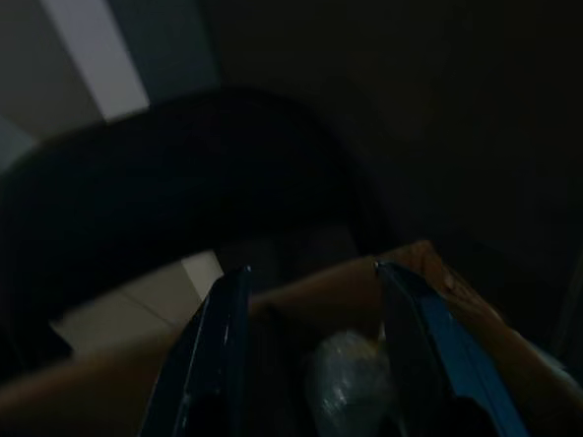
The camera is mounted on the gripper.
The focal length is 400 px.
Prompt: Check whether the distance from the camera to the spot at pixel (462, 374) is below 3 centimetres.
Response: no

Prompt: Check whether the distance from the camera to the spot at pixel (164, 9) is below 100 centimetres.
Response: yes

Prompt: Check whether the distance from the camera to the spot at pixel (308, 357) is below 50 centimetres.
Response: yes

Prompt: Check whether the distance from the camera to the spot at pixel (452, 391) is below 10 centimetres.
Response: yes

